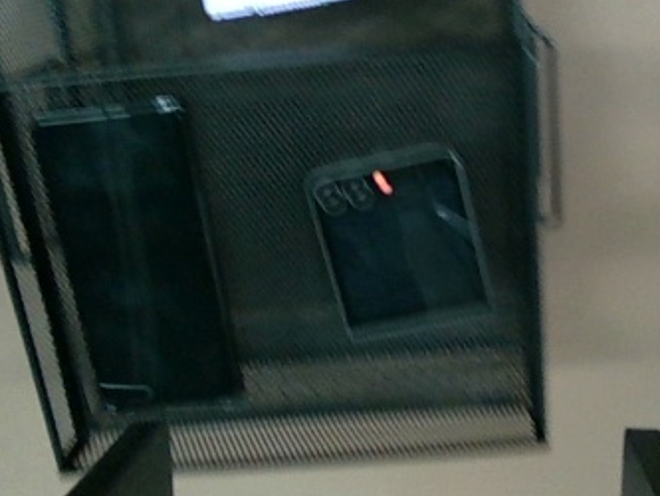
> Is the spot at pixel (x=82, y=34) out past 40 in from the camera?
No
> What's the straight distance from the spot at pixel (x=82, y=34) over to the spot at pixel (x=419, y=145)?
20.4 cm
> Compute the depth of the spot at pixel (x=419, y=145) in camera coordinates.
47.5 cm
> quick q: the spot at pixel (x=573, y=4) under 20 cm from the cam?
No
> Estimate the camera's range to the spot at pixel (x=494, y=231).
48.9 cm
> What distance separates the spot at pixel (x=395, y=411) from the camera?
41.0 cm
